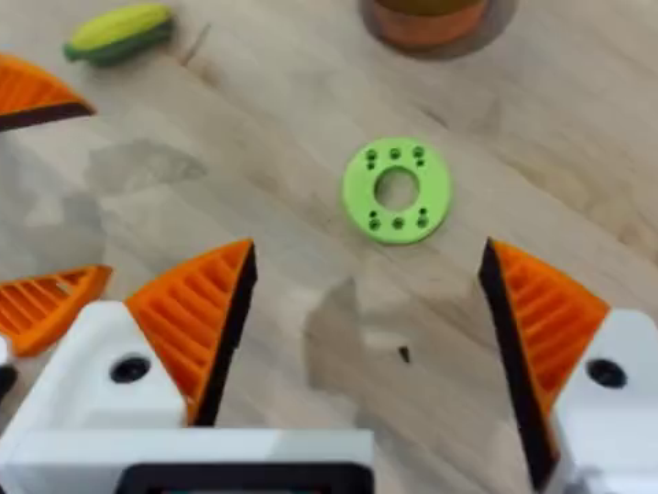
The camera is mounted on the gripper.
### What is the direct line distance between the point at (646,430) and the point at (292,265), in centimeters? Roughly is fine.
approximately 28 cm

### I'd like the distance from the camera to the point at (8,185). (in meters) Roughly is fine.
approximately 0.39 m

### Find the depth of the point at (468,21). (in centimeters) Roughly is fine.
approximately 31 cm

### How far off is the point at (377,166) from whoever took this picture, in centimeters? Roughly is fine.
approximately 34 cm

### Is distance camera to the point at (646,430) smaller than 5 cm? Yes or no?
no

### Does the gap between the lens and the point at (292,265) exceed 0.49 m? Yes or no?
no

